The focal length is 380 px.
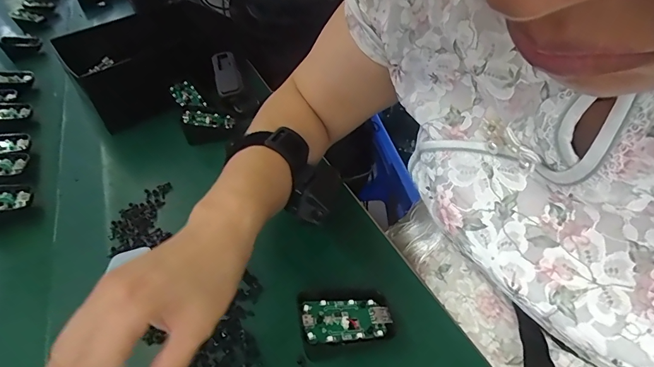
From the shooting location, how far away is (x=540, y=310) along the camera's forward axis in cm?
20.0

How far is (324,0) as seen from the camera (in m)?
0.775

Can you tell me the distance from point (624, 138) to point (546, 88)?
0.121 feet

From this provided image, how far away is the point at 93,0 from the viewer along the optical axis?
2.969 feet

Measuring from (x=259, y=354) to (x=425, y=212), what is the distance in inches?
7.90

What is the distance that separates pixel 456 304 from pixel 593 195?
166 millimetres

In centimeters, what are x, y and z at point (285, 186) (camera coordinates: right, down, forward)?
(-3.4, 0.3, 30.9)

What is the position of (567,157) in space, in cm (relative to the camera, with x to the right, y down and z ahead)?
(10.9, -1.2, 17.4)

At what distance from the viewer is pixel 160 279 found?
0.206 metres

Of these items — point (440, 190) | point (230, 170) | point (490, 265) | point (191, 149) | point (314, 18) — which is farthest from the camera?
point (314, 18)

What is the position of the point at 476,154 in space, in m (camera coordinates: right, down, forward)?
(0.092, -0.018, 0.236)

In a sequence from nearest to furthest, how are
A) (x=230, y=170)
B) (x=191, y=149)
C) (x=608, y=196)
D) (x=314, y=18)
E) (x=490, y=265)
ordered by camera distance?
(x=608, y=196) → (x=490, y=265) → (x=230, y=170) → (x=191, y=149) → (x=314, y=18)

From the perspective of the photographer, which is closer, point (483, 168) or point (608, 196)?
point (608, 196)

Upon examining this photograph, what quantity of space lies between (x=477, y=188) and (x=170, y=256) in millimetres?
185

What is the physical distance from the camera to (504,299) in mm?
293

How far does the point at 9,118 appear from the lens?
54.2cm

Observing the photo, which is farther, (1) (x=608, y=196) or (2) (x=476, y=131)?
(2) (x=476, y=131)

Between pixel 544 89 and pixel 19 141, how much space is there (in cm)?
59.4

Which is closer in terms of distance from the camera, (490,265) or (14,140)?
(490,265)

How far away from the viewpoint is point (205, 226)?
9.50 inches

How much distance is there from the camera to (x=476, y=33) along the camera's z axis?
0.200m

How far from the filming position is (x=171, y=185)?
443mm
